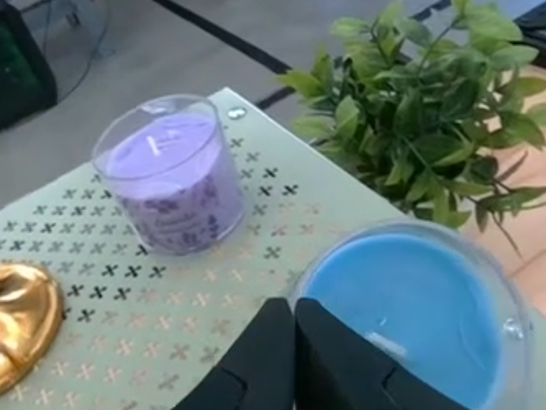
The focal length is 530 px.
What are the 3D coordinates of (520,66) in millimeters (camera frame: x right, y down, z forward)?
(138, -77, 309)

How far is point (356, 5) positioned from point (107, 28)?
161.5cm

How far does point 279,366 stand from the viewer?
0.075 m

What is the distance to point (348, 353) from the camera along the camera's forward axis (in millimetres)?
79

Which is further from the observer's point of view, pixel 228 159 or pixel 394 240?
pixel 228 159

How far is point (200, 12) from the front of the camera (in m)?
3.309

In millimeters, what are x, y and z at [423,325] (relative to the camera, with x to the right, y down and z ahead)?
(36, 29, 127)

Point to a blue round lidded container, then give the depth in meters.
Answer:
(415,317), 0.128 meters

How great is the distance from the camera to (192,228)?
204 mm

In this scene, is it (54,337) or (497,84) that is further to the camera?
(497,84)

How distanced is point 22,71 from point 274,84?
52.24 inches

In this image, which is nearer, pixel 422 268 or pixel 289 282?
pixel 422 268

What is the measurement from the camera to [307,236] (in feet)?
0.679

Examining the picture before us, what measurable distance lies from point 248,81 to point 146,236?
2.426 meters

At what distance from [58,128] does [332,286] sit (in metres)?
2.791

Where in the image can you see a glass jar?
(171,176)

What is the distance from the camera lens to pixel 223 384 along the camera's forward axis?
0.223 ft

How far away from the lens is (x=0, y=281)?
21.8cm

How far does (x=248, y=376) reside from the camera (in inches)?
2.78
